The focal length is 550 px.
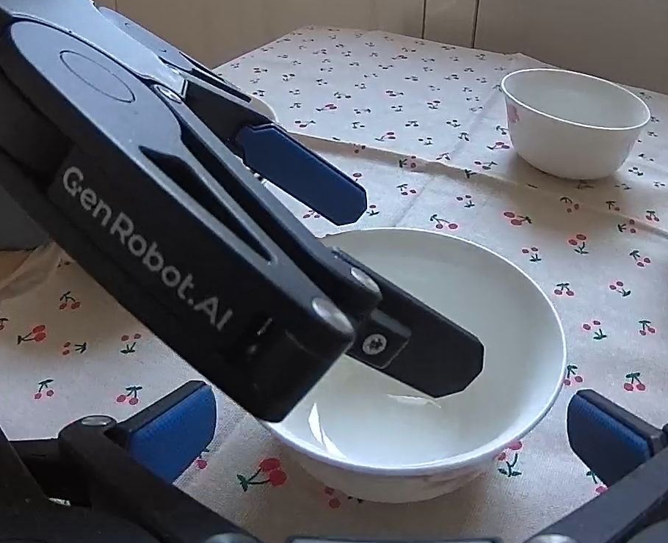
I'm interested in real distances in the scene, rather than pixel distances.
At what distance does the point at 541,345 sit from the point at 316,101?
354mm

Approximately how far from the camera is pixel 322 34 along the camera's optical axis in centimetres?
60.6

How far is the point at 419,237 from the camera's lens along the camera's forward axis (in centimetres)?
18.7

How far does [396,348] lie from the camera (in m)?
0.110

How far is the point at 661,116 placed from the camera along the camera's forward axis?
436 millimetres

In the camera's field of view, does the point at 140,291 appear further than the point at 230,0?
No

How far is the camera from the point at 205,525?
0.208ft

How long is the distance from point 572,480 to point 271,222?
0.512 feet

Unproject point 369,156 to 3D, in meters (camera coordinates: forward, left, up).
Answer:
(0.366, -0.023, 0.078)

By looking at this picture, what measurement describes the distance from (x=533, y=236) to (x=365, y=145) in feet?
0.478

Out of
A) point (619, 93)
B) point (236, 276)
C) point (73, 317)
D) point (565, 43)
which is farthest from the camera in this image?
point (565, 43)

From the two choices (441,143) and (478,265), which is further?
(441,143)

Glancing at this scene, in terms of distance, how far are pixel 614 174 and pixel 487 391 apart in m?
0.261

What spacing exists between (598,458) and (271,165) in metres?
0.140

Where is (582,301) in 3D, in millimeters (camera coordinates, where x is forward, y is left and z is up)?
(253, -123, -16)

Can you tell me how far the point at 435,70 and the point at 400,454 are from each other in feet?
1.419

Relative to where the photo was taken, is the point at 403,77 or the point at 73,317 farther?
the point at 403,77

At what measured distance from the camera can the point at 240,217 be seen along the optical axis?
0.263ft

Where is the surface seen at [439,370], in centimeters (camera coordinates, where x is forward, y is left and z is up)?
(11.9, -2.3, -2.2)

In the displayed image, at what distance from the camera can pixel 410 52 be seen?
0.550 meters

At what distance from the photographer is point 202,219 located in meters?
0.069

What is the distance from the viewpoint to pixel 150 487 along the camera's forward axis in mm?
71

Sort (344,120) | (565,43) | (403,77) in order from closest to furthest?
(344,120)
(403,77)
(565,43)
